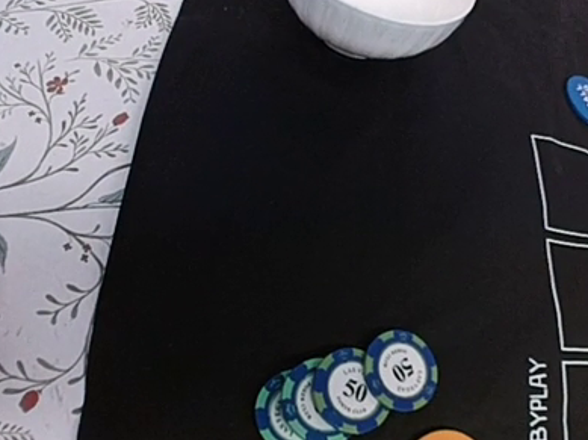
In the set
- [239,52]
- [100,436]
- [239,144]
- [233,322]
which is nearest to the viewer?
[100,436]

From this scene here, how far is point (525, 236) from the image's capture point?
284 mm

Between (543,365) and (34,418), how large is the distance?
0.26 metres

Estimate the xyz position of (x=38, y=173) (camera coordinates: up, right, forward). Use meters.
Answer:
(0.024, -0.133, 0.245)

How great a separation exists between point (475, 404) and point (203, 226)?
16.1 cm

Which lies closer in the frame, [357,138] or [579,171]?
[357,138]

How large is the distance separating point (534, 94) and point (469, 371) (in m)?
0.21

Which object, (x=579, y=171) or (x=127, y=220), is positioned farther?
(x=579, y=171)

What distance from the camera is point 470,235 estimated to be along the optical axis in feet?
0.91

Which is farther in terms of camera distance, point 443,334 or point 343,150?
point 343,150

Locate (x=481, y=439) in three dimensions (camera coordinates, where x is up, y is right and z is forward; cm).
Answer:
(-10.9, 9.1, 22.7)

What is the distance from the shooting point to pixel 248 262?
24.5 cm

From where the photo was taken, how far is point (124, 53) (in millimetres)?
286

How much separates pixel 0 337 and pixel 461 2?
30.5 cm

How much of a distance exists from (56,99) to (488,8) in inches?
12.90

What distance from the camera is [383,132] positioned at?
0.967ft

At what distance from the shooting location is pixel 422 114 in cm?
30.8

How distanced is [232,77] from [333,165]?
7.9 centimetres

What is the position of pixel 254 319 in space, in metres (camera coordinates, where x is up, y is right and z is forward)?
(-0.046, -0.018, 0.234)

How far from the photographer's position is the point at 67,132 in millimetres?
258

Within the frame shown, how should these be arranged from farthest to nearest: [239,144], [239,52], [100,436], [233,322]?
[239,52] → [239,144] → [233,322] → [100,436]

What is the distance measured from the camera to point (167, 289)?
0.760 feet

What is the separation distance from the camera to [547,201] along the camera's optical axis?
29.9 cm
